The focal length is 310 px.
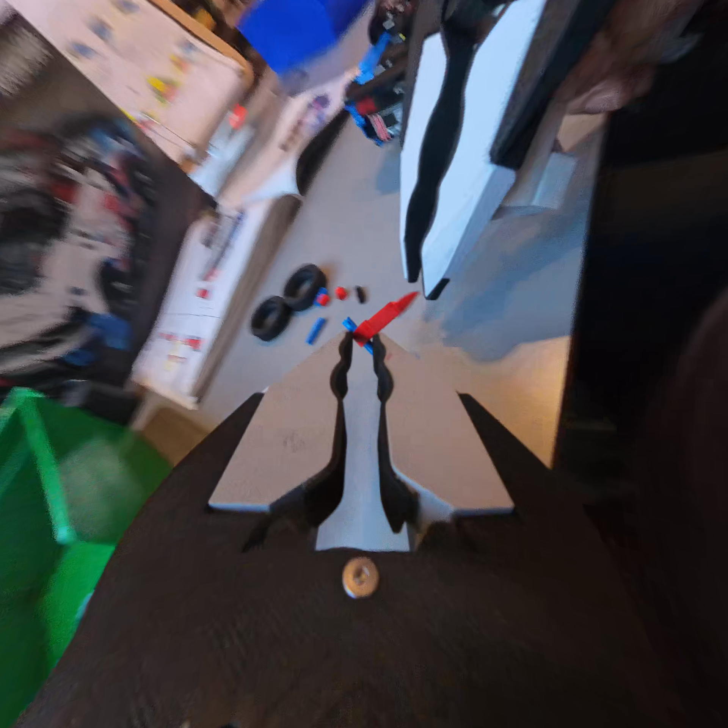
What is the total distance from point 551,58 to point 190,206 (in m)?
0.508

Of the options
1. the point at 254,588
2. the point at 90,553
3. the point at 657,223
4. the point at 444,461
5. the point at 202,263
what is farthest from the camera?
the point at 202,263

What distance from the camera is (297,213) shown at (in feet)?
1.170

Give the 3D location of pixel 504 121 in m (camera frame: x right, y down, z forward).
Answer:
(0.046, -0.079, 0.099)

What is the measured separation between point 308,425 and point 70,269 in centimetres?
46.1

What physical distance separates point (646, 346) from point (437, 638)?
257 mm

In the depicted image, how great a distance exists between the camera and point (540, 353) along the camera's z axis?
14.7 cm

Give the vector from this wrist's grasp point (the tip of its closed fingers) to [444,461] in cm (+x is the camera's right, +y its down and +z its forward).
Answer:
(2.0, 3.9, -7.8)

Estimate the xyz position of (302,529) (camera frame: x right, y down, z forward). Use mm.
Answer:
(-14, 39, 72)

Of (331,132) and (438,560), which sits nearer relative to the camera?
(438,560)

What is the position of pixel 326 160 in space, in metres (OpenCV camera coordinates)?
(-0.046, -0.250, 0.375)

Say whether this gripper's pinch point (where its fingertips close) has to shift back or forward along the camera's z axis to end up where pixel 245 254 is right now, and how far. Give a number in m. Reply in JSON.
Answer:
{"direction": "forward", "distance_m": 0.172}

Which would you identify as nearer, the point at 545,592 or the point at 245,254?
the point at 545,592

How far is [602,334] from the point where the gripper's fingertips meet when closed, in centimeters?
20.1

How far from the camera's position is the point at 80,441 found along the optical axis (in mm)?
215

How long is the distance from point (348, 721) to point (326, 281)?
0.258 m

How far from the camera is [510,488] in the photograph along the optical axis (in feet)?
0.222

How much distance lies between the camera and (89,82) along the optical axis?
1.168ft

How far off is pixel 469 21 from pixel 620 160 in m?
0.219

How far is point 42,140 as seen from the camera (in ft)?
1.102

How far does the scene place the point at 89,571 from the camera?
0.280m

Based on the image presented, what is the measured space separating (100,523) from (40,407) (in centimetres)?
19.2

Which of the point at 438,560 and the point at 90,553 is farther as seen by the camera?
the point at 90,553

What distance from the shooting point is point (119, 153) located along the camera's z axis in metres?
0.387

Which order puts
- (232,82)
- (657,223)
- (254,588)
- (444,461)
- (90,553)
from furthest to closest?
(232,82) → (90,553) → (657,223) → (444,461) → (254,588)

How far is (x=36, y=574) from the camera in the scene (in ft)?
0.998

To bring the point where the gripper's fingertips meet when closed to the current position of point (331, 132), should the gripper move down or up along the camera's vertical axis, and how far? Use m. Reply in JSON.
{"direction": "up", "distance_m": 0.290}
